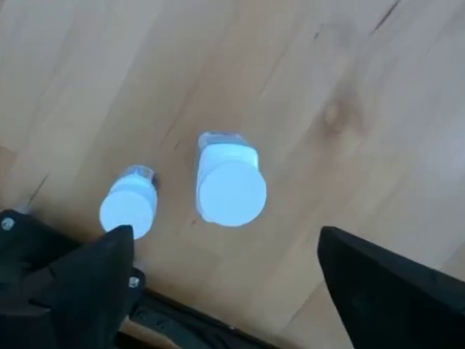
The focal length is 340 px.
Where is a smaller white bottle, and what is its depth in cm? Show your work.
Location: (129, 205)
Opposite edges: (107, 194), (156, 206)
Size in pixels = √((156 − 107)² + (206 − 194)²) = 50 px
Actual size ≈ 3.1 cm
Depth = focal length × actual size / size in pixels = 340 × 3.1 / 50 = 21.1 cm
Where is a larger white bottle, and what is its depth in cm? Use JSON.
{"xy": [229, 190], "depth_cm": 19.3}
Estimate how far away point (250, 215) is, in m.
0.20
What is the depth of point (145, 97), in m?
0.25
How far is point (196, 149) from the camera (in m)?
0.27
